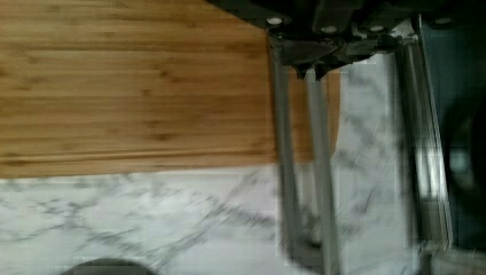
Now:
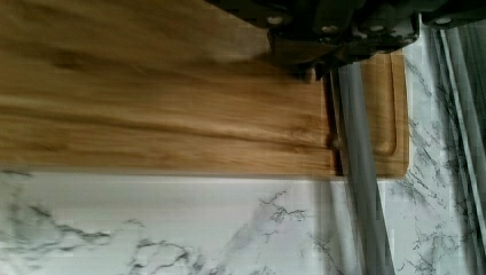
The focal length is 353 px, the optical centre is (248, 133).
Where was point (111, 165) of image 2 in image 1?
[179, 168]
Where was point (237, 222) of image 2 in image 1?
[234, 184]
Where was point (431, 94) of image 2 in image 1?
[383, 98]
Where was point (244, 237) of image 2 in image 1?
[237, 190]
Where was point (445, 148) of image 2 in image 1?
[393, 133]
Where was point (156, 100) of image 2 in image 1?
[192, 144]
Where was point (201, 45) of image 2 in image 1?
[208, 118]
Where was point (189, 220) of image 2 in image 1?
[212, 184]
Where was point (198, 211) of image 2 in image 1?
[216, 180]
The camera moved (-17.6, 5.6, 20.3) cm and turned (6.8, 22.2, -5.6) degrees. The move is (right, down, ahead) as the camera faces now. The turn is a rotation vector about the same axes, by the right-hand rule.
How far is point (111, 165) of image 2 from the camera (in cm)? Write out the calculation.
In image 1: (179, 168)
Lens distortion: small
With the camera's turn undone = (179, 168) rotated by (-6.8, -22.2, 5.6) degrees = (7, 206)
Shift in x = 7 − 111 = -104 px
Pixels from centre = 7 − 248 = -241 px
Depth = (focal length × move right − pixels from centre × move ahead) ÷ shift = (353 × (-17.6) − (-241) × 20.3) ÷ (-104) = (-6212.8 − (-4892.3)) ÷ (-104) = -1320.5 ÷ (-104) = 12.7 cm
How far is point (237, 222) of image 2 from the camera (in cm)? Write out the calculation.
In image 1: (234, 184)
Lens distortion: small
With the camera's turn undone = (234, 184) rotated by (-6.8, -22.2, 5.6) degrees = (77, 227)
Shift in x = 77 − 237 = -160 px
Pixels from centre = 77 − 248 = -171 px
Depth = (focal length × move right − pixels from centre × move ahead) ÷ shift = (353 × (-17.6) − (-171) × 20.3) ÷ (-160) = (-6212.8 − (-3471.3)) ÷ (-160) = -2741.5 ÷ (-160) = 17.1 cm
